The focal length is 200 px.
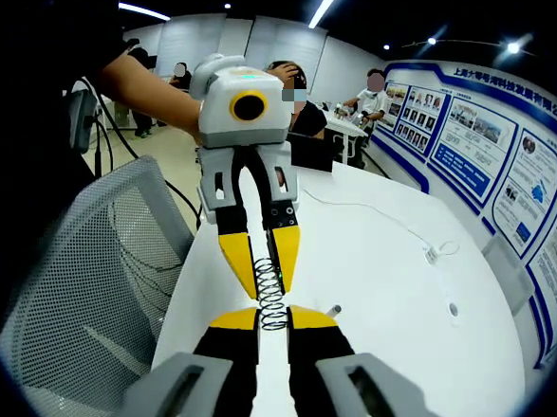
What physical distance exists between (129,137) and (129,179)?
132.83 inches

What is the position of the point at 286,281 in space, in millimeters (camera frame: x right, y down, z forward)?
(6, 55, 143)

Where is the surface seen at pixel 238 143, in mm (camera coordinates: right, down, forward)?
(-34, -57, 165)

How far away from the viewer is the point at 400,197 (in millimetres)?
723

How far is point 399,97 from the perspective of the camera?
2.922 meters

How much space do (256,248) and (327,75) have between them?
15.707 ft

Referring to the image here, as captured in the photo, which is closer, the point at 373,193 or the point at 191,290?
the point at 191,290

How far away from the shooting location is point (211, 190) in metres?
0.156

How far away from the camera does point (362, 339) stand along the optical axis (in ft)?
0.779

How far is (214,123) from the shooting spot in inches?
5.53

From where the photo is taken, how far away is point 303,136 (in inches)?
23.57

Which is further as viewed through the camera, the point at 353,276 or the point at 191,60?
the point at 191,60

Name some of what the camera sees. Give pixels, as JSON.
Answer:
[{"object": "spring", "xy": [269, 282]}]

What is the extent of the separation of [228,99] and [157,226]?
0.237m

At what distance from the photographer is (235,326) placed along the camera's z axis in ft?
0.265

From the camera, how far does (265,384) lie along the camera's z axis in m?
0.168

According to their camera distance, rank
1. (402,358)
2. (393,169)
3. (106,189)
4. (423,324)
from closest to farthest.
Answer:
(106,189), (402,358), (423,324), (393,169)

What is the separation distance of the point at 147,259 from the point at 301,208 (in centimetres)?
35.0
